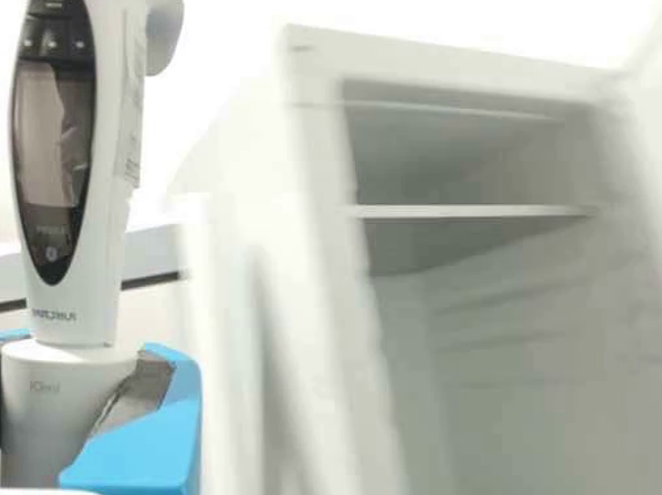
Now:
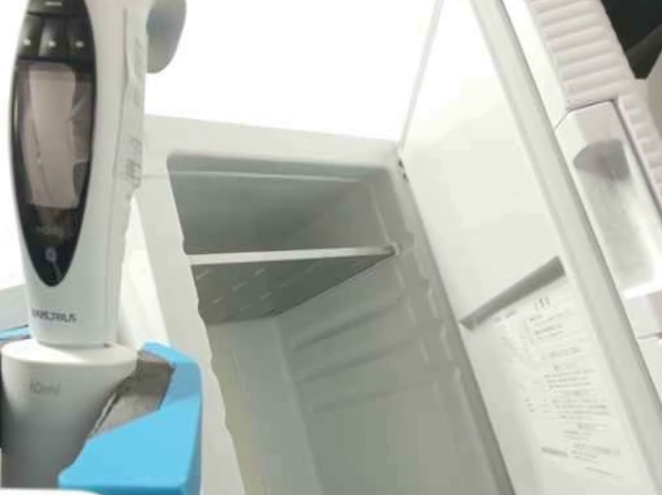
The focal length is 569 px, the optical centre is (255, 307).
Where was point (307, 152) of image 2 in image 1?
[503, 80]
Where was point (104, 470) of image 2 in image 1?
on the gripper
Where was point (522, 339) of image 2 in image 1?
out of view
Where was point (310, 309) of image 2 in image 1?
[464, 272]
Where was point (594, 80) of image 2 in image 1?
out of view
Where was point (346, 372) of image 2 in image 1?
[505, 350]
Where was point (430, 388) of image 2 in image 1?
[624, 384]
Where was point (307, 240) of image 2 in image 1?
[472, 190]
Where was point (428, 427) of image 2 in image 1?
[613, 430]
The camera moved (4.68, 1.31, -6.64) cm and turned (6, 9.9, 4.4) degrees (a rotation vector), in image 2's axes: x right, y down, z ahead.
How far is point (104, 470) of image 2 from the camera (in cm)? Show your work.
In image 1: it moves with the camera, so can't triangulate
Depth ≈ 7.9 cm
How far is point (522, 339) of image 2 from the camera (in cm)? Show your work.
In image 1: out of view, so can't triangulate
Depth ≈ 43.6 cm
